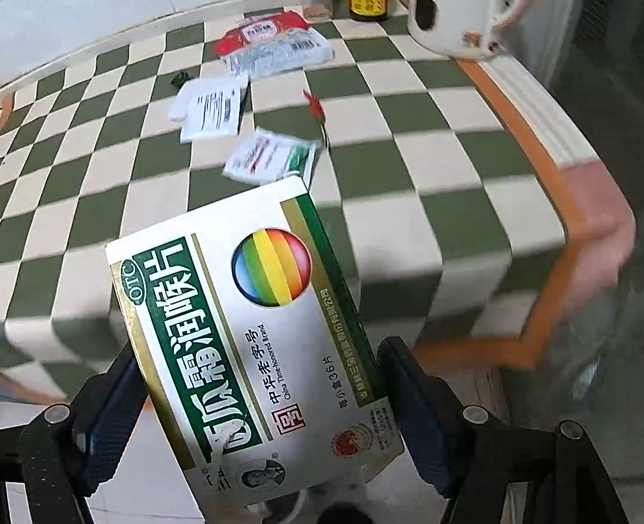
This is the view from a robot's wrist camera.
the spot at [160, 288] camera range: 9.3cm
true distance the spot at [486, 23] to the spot at [473, 11]: 2.7cm
the spot at [490, 274] / the spot at [533, 282] distance: 7.6cm
closest to lens, the spot at [473, 11] or the spot at [79, 412]: the spot at [79, 412]
the spot at [486, 23] camera distance: 38.8cm
